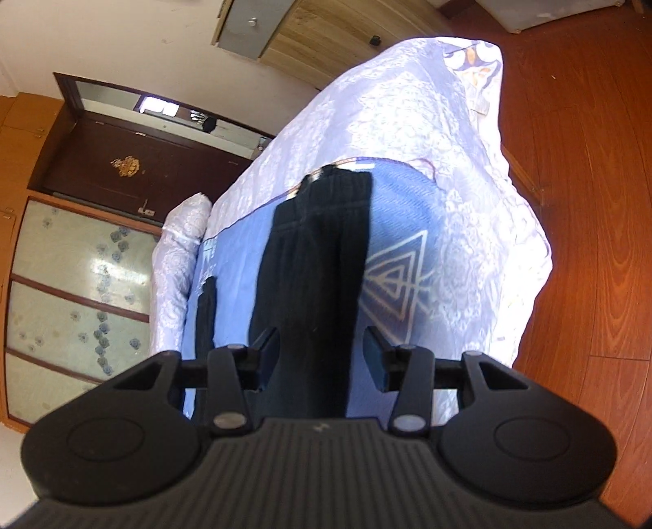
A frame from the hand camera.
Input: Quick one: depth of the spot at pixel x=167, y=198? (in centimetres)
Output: About 224.1 cm.
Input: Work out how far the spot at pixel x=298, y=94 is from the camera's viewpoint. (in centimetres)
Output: About 156.4 cm.
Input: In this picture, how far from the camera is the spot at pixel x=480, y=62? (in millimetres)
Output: About 274 mm.
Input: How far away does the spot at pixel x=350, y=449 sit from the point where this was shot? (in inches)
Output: About 1.9 in.
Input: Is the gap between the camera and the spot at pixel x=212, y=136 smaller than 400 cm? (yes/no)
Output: Yes.
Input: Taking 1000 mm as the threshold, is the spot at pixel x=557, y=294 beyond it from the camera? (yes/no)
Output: No.
